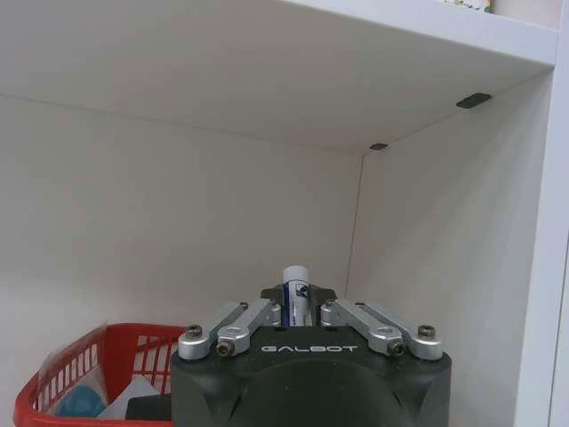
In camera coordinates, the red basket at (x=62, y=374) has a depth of 25.8cm.
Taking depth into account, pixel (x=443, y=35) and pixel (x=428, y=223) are 13.5cm apart.
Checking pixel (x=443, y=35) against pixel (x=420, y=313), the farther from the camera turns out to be pixel (x=420, y=313).
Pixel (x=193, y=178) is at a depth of 37.1cm.
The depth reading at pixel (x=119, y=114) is 34.8cm.
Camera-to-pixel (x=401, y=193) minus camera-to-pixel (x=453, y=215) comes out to 7.4cm.
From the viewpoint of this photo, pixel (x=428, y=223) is 25.2cm away.
